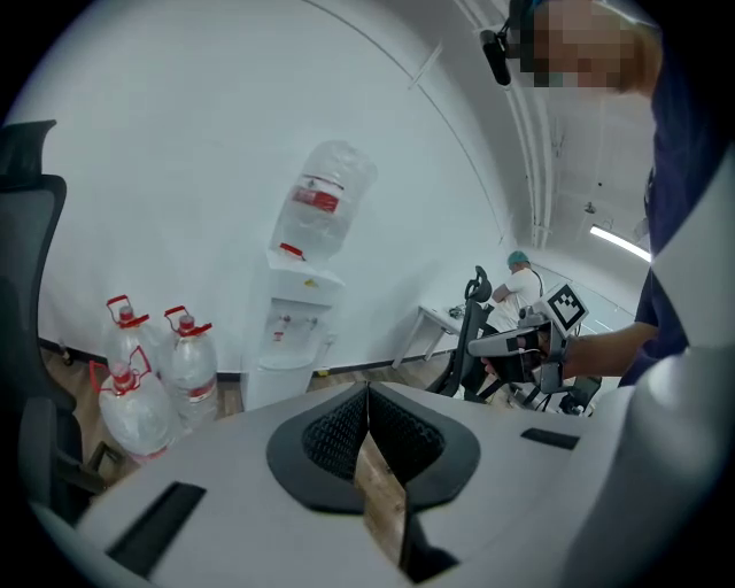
Pixel (383,345) — depth in millimeters?
1580 mm
More than 4000 mm between the camera and pixel (403,338)?
no
Straight-line distance, pixel (497,172) to pixel (368,450) in millimeters?
3110 mm
How far is pixel (239,276) from me, looking through this camera in millimeters?
689 mm
Checking: how far is pixel (315,242) from my camera right now in millimeters?
593 mm
Given 1900 mm, is pixel (354,263) nearer the camera than that?
yes
